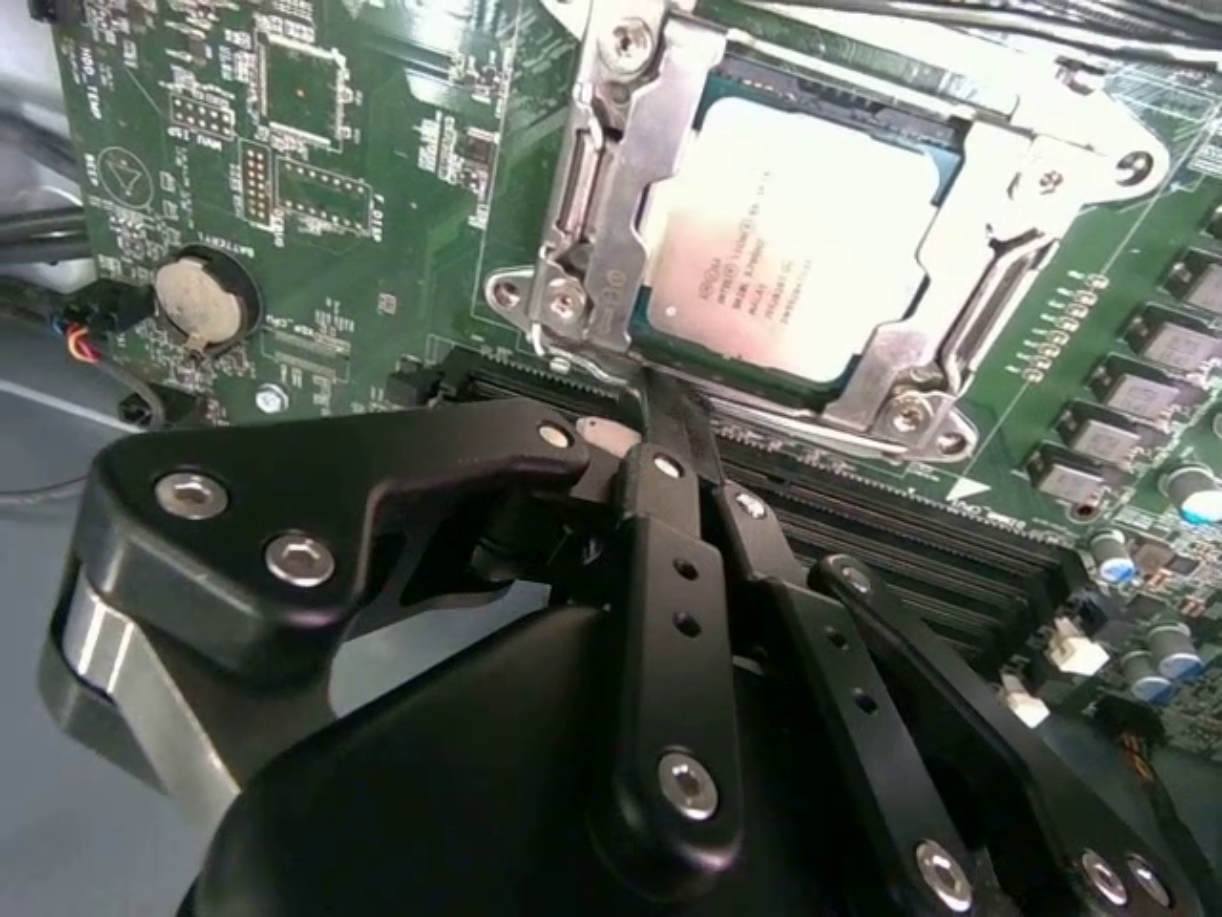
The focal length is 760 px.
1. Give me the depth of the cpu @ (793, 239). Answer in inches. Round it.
5 in
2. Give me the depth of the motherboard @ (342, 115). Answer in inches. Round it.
6 in
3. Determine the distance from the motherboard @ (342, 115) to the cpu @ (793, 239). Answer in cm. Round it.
9 cm
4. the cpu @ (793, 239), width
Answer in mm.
46 mm
